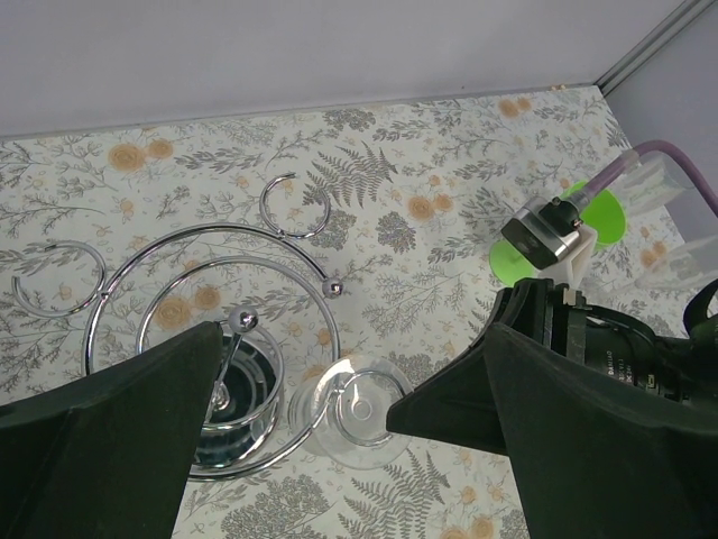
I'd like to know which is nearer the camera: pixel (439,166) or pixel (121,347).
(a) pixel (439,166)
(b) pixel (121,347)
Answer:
(b) pixel (121,347)
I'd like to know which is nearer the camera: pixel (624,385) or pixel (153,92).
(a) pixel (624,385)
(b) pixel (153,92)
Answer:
(a) pixel (624,385)
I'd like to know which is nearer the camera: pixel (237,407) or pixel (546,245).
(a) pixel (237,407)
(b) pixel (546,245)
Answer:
(b) pixel (546,245)
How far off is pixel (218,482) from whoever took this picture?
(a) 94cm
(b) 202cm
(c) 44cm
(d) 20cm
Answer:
(c) 44cm
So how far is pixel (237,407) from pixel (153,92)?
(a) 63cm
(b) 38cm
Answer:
(b) 38cm
